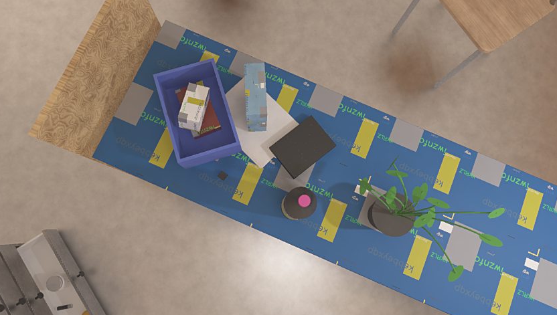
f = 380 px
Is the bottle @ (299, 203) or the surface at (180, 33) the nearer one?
Comparing how far the bottle @ (299, 203) and the surface at (180, 33) are from the camera, the nearer is the bottle @ (299, 203).

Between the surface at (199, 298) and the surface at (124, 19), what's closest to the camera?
In the depth comparison of the surface at (199, 298) and the surface at (124, 19), the closer one is the surface at (124, 19).

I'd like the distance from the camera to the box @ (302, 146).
The camera is separated from the box @ (302, 146) by 1.27 m.

